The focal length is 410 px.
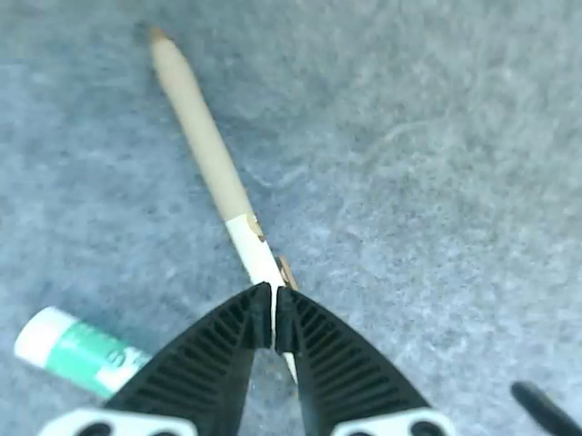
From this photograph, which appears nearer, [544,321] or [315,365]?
[315,365]

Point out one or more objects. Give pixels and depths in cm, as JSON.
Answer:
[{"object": "glue stick", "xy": [73, 354], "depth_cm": 14.3}, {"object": "tan pencil", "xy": [201, 135], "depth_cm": 13.6}]

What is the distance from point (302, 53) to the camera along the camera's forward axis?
0.429ft

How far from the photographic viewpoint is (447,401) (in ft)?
0.464

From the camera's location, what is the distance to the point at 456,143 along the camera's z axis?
5.07 inches

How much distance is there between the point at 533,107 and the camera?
0.125m

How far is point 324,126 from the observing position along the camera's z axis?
13.3cm

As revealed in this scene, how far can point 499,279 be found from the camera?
13.3 centimetres

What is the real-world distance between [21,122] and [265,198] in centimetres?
8.8

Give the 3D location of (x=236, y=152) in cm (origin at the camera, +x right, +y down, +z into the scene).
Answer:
(-2.3, -2.3, 14.1)

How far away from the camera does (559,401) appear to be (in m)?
0.138

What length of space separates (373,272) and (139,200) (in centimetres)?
8.3

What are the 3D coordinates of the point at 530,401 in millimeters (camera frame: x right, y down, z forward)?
(77, 62, 139)

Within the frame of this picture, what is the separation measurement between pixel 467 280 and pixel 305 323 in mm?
59

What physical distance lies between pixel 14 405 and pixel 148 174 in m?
0.105

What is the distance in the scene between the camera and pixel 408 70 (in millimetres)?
128

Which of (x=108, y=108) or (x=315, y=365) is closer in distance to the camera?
(x=315, y=365)

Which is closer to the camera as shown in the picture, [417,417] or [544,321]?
[417,417]
